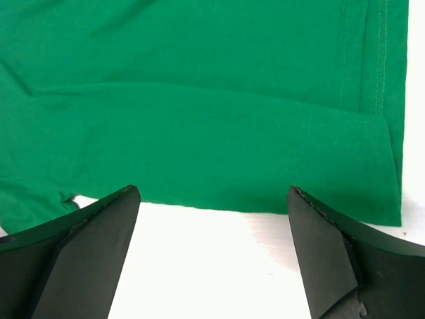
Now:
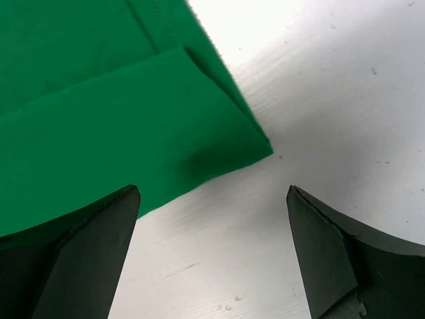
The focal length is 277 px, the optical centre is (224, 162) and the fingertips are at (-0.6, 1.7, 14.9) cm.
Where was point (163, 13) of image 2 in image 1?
[382, 89]
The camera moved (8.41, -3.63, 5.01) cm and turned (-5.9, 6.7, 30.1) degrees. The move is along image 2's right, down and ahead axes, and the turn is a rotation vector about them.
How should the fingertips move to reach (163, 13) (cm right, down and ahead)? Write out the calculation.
Same point in image 1: (382, 89)
Lens distortion: small
Without the rotation = (382, 89) rotated by (5.9, -6.7, -30.1) degrees = (285, 1)
Parallax in x = 285 - 163 = 122 px
Pixels from centre = 285 - 224 = 61 px
Depth = (focal length * move right - pixels from centre * move ahead) / parallax = (277 * 8.41 - 61 * 5.01) / 122 = (2329.57 - 305.61) / 122 = 2023.96 / 122 = 16.6 cm
Right of the camera ≈ -3.7 cm
Down from the camera ≈ -9.1 cm
Offset = (right, down, depth) - fingertips = (-3.7, -9.1, 16.6) - (-0.6, 1.7, 14.9) = (-3.1, -10.8, 1.7) cm
Between the fingers? no
